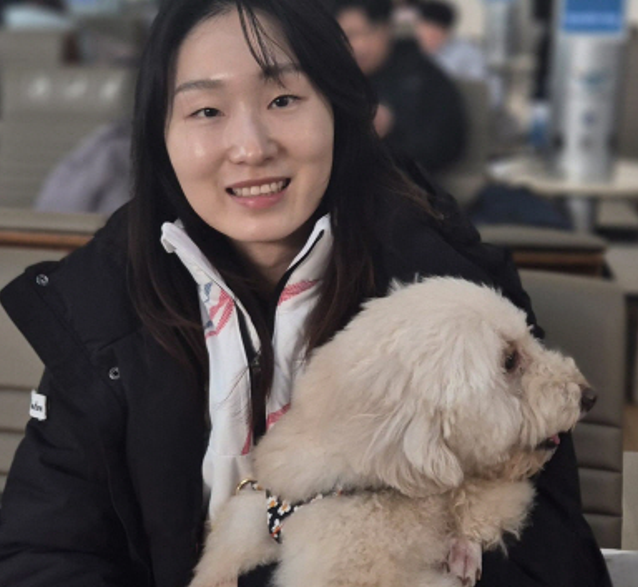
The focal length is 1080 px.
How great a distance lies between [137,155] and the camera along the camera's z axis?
5.52 feet

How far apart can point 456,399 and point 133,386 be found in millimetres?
453

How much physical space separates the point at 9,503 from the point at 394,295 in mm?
645

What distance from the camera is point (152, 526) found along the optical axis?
1.52m

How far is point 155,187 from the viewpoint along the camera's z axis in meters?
1.68

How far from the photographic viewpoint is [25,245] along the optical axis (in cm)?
222

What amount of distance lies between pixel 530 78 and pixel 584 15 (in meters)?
5.57

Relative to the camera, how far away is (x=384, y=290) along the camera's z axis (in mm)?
1615

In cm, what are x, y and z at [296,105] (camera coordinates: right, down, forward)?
(-3, -27, 159)

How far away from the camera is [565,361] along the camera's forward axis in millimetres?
1545

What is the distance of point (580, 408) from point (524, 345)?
0.11 meters

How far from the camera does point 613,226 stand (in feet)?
14.7

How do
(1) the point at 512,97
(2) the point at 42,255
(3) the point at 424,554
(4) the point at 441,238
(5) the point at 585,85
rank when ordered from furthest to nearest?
1. (1) the point at 512,97
2. (5) the point at 585,85
3. (2) the point at 42,255
4. (4) the point at 441,238
5. (3) the point at 424,554

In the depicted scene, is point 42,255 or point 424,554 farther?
point 42,255

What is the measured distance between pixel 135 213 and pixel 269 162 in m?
0.24

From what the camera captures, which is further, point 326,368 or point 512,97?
point 512,97

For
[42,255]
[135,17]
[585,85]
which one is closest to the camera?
[42,255]

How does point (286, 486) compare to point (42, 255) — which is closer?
point (286, 486)

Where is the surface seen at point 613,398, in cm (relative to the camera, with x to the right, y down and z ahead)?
(50, 18, 185)

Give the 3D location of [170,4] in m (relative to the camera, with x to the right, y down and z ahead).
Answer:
(-0.22, -0.42, 1.62)

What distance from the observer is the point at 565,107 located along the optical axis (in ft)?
19.6

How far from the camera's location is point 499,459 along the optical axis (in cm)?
142

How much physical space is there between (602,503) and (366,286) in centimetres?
60
